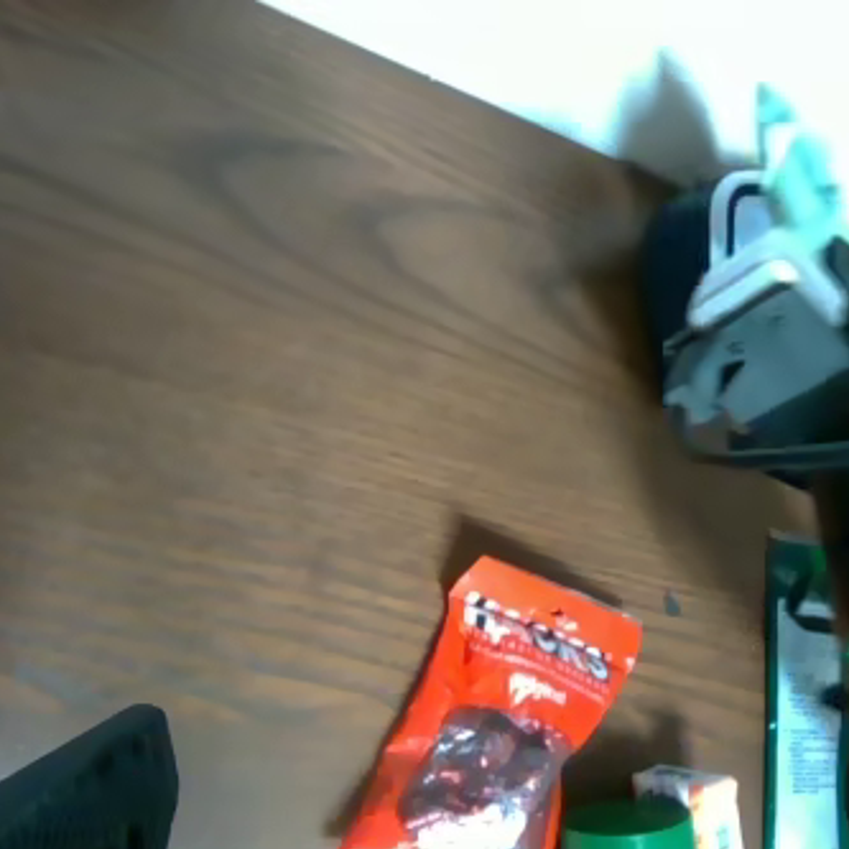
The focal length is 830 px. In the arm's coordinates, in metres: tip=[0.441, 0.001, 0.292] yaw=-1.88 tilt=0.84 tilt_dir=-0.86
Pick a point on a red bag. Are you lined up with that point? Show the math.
Red bag: at (452, 840)
Where the gripper would land if it went straight down: (144, 678)
Offset right in the image ≈ 0.131 m
Offset up in the image ≈ -0.069 m
Image right, in the arm's axes = (cos(yaw), sin(yaw)) = (cos(-1.88), sin(-1.88)) = (-0.304, -0.953)
Image up, in the arm's axes = (-sin(yaw), cos(yaw)) = (0.953, -0.304)
Move = offset right × image right + offset up × image up = 0.131 × (-0.304, -0.953) + (-0.069) × (0.953, -0.304) = (-0.106, -0.104) m
Goal = tip + move = (0.441, 0.001) + (-0.106, -0.104) = (0.335, -0.103) m
Distance to move = √((-0.106)² + (-0.104)²) = 0.148 m
Lined up (within 0.02 m)? 0.148 ≥ 0.02, so no
